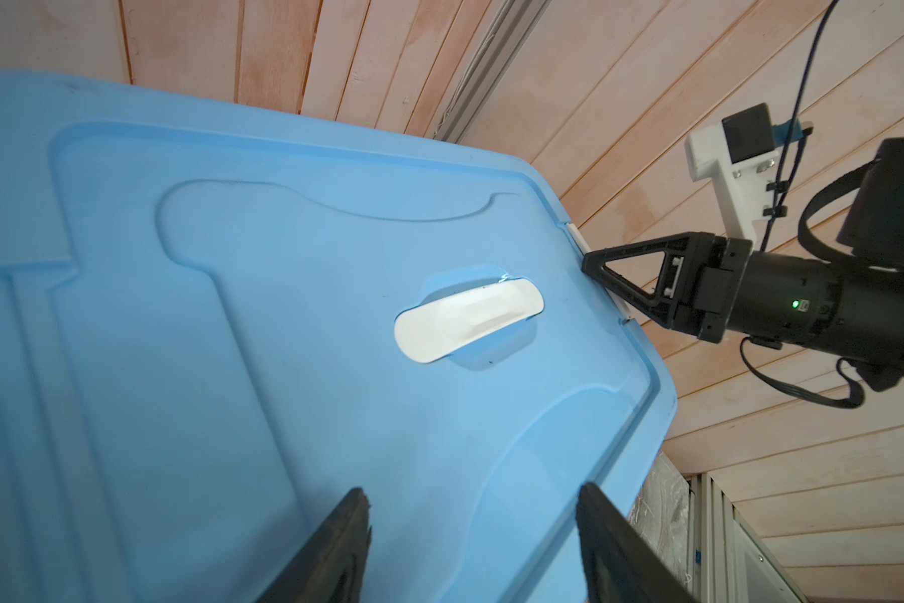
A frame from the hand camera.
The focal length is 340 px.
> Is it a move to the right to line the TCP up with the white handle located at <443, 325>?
No
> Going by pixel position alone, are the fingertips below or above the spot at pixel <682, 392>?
Below
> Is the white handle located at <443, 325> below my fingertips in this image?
No
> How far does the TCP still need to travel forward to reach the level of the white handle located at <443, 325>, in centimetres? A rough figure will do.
About 8 centimetres
